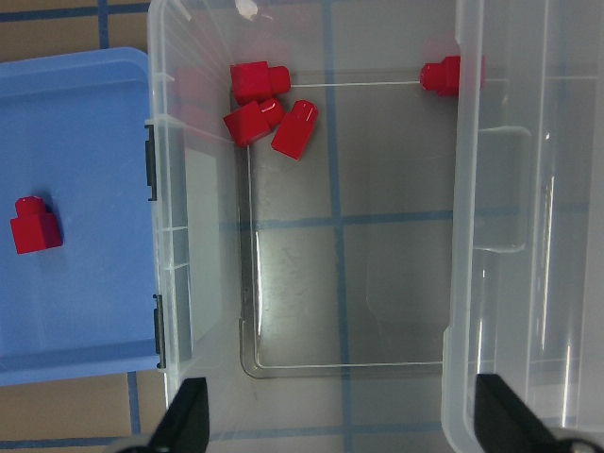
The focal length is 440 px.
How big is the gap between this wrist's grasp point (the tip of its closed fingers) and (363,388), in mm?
347

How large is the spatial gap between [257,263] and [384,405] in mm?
211

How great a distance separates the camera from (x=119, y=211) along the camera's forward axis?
47.6 centimetres

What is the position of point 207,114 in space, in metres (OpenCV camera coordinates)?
(-0.085, -0.095, 0.373)

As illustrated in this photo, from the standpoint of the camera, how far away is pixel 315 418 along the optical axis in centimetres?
48.5

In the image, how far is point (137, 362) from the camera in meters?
0.461

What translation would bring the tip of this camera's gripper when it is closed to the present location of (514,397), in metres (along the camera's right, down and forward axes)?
(0.049, -0.008, -0.033)

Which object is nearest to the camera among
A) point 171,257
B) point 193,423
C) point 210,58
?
point 193,423

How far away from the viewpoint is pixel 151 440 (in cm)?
11.1

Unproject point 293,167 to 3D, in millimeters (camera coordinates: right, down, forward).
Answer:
(-14, -62, 465)

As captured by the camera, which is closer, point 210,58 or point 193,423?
point 193,423

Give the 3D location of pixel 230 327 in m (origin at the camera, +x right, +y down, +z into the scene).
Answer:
(-0.076, 0.103, 0.442)

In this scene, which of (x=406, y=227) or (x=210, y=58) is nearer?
(x=210, y=58)

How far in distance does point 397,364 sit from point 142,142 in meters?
0.368

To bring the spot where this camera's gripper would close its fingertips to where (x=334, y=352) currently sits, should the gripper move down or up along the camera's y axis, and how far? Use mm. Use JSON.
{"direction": "down", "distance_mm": 81}

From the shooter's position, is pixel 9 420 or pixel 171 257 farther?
pixel 9 420

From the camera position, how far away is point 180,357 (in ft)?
1.017

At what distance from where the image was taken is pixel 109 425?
491mm

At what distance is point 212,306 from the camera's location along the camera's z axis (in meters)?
0.381

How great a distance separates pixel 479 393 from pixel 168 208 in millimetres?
229

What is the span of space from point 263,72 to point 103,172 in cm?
20.6

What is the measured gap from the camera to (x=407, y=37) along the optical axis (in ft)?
1.465

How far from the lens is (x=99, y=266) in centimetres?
48.0

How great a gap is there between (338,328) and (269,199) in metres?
0.160

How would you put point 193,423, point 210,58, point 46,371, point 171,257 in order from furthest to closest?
point 46,371
point 210,58
point 171,257
point 193,423

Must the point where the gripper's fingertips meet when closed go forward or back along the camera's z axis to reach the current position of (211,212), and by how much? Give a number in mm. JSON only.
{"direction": "forward", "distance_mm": 222}

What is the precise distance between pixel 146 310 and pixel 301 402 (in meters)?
0.199
